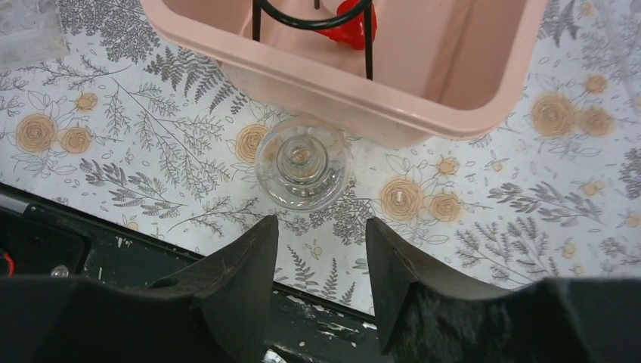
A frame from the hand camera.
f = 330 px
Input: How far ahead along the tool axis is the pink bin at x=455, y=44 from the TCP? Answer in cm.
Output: 20.3
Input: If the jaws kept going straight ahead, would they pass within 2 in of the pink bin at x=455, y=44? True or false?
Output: False
